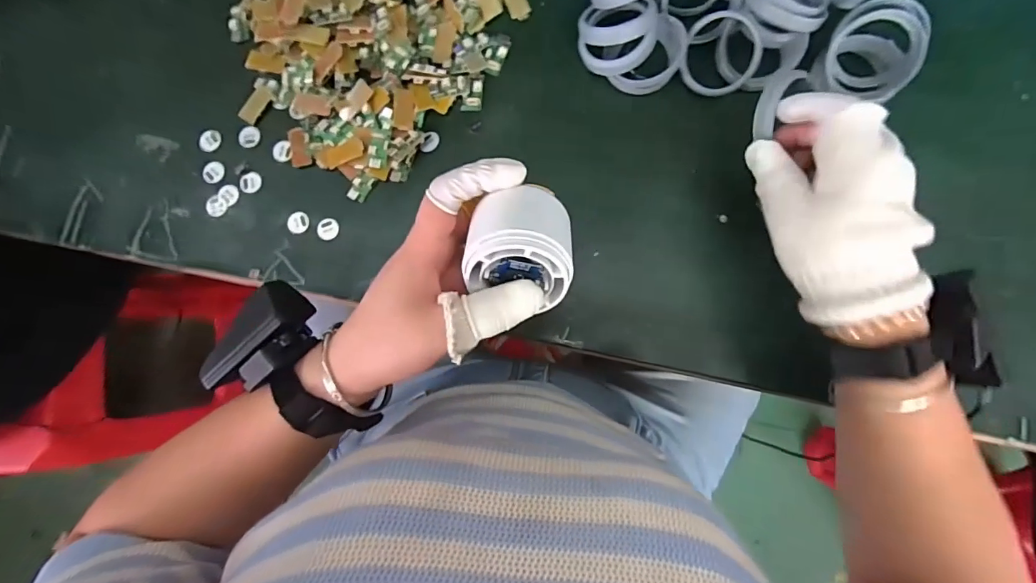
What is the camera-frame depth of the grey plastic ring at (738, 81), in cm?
36.0
